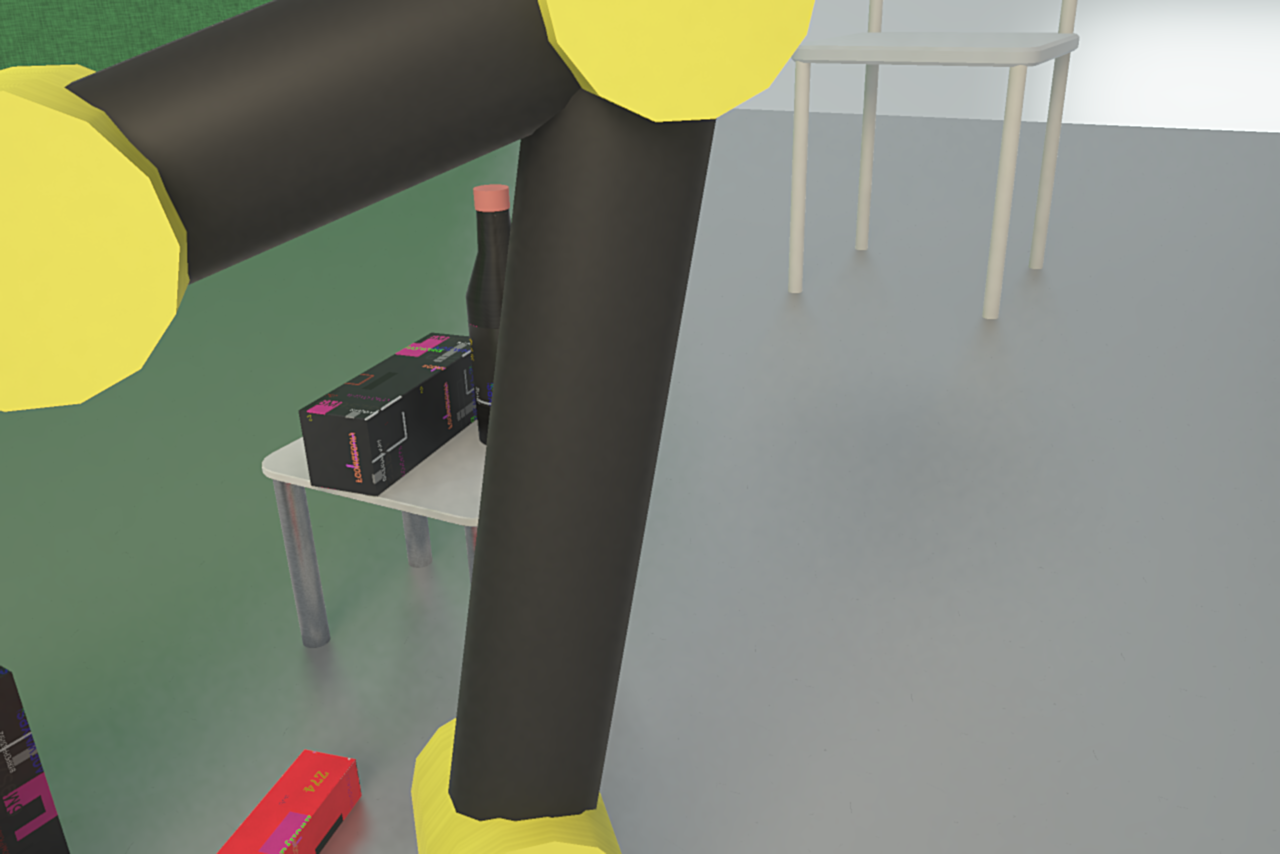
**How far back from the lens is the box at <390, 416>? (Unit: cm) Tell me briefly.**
It's about 87.7 cm away.

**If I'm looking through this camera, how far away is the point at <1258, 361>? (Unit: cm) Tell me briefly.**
Depth: 165.2 cm.

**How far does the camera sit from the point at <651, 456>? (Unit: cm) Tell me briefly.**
Roughly 48.7 cm from the viewpoint.

